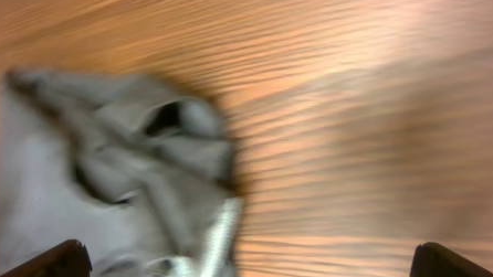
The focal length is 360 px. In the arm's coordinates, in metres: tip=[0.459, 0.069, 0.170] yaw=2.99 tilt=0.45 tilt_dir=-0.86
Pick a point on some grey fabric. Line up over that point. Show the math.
Grey fabric: at (116, 151)
Going straight down, the gripper lands at: (335, 146)
Offset right in the picture ~ -0.169 m
Offset up in the picture ~ -0.011 m
Picture right, in the arm's axes = (cos(yaw), sin(yaw)) = (cos(2.99), sin(2.99)) = (-0.989, 0.151)
Picture up, in the arm's axes = (-sin(yaw), cos(yaw)) = (-0.151, -0.989)
Move = offset right * picture right + offset up * picture up = -0.169 * (-0.989, 0.151) + (-0.011) * (-0.151, -0.989) = (0.169, -0.015) m
New position = tip + move = (0.459, 0.069) + (0.169, -0.015) = (0.628, 0.054) m
Length of the move = sqrt(0.169**2 + (-0.015)**2) = 0.170 m
Lined up already (within 0.02 m)? 0.170 >= 0.02, so no
